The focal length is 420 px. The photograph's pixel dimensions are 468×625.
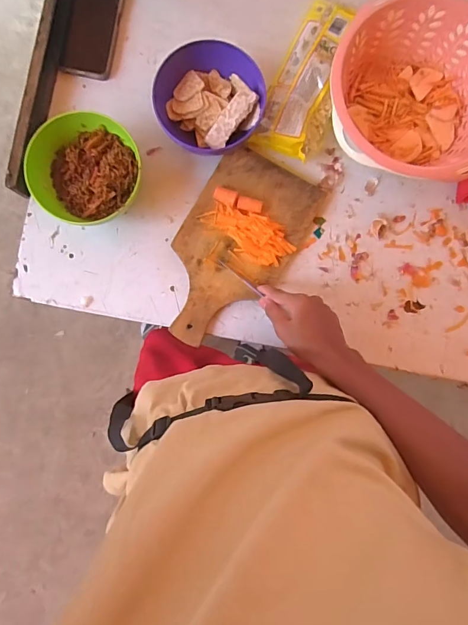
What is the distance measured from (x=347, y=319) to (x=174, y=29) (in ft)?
1.71

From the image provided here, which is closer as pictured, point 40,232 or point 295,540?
point 295,540

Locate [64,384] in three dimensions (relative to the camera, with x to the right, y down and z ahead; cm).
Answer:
(-56.4, 23.9, 139.3)

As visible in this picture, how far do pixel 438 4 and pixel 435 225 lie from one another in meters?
0.29

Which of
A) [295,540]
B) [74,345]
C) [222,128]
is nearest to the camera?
[295,540]

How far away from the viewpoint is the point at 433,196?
64.3 cm

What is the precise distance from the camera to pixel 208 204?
620 millimetres

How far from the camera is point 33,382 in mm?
1392

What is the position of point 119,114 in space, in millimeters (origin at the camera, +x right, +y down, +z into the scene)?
(-174, -300, 633)

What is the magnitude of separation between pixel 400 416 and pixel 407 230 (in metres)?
0.33

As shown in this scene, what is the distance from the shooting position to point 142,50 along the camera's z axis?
0.64 meters

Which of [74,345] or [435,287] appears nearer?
[435,287]

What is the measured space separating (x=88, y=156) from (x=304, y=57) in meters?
0.34

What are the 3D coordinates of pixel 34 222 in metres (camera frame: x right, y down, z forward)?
(-0.301, -0.136, 0.630)

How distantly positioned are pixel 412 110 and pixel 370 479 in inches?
21.26

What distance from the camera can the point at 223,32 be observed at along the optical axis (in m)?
0.66

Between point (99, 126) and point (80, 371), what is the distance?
0.99 metres

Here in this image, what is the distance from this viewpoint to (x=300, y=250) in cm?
63.7

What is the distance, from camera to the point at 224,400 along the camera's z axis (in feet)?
1.40

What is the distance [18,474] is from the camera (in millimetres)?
1380

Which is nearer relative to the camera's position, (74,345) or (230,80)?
(230,80)

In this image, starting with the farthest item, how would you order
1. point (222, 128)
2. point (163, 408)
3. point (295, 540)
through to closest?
point (222, 128), point (163, 408), point (295, 540)

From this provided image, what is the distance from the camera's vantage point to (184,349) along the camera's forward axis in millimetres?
652
